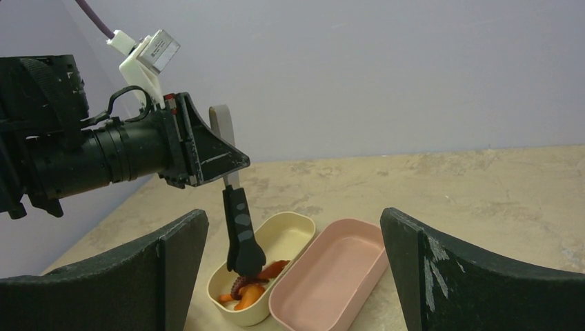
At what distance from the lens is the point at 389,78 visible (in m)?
0.576

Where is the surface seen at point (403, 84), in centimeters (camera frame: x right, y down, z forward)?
(20.3, -16.3, 57.3)

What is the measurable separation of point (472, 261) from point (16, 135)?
0.309 m

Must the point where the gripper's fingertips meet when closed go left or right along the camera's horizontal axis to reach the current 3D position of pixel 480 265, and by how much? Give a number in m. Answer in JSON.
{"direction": "right", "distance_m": 0.048}

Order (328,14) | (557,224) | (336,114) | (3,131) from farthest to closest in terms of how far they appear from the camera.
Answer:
(336,114) → (328,14) → (557,224) → (3,131)

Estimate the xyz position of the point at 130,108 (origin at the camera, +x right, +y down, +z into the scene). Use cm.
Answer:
(-49.0, -17.9, 87.1)

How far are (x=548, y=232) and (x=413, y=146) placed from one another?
11.25 inches

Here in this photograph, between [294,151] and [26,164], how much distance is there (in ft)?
1.826

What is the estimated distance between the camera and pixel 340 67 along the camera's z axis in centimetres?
59.7

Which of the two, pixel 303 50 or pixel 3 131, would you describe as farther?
pixel 303 50

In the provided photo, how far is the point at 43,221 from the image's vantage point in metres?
0.686

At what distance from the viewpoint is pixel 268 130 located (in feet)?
2.437

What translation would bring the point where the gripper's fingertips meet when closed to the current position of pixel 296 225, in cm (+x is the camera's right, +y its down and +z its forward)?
(-0.1, 7.1, 37.8)

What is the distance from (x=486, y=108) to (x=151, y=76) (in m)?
0.551

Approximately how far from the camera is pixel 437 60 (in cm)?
53.0

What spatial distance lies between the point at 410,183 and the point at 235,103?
0.444 m

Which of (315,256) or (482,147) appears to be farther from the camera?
(482,147)

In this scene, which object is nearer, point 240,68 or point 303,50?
point 303,50

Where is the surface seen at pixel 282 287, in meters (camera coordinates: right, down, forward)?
(-0.021, 0.160, 0.405)

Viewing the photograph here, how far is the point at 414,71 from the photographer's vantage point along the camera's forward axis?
0.554 meters

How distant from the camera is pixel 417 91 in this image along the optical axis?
0.570 meters

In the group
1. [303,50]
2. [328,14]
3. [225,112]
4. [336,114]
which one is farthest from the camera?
[336,114]

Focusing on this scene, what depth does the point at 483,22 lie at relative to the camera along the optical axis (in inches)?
18.75

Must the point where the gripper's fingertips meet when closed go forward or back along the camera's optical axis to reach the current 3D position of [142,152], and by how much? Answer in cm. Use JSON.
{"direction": "forward", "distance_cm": 13.9}

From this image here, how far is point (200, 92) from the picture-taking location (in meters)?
0.751

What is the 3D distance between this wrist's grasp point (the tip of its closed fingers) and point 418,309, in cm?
6.6

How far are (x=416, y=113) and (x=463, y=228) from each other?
25.0cm
